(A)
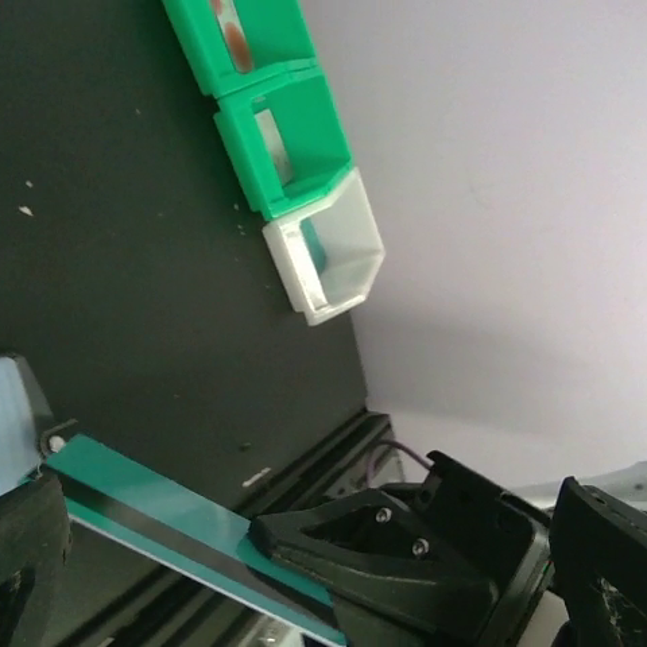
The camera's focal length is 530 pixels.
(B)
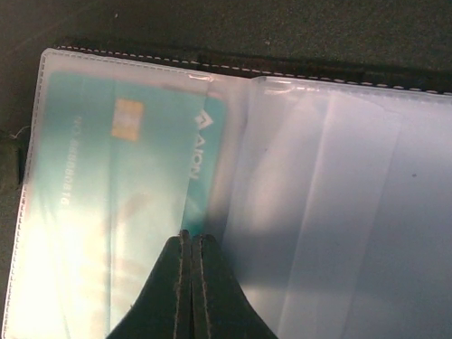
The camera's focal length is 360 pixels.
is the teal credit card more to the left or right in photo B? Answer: left
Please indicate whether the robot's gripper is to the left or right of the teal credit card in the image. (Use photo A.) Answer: right
